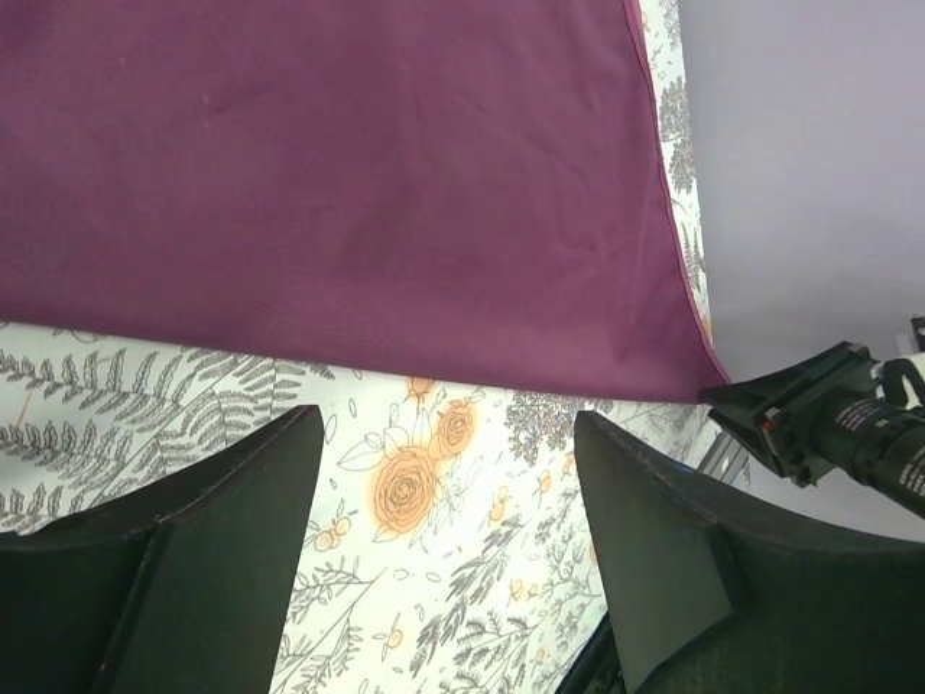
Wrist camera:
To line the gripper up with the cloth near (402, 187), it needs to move 21 millimetres left.
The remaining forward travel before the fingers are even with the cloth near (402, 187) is 134 millimetres.
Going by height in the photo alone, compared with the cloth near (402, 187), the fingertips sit lower.
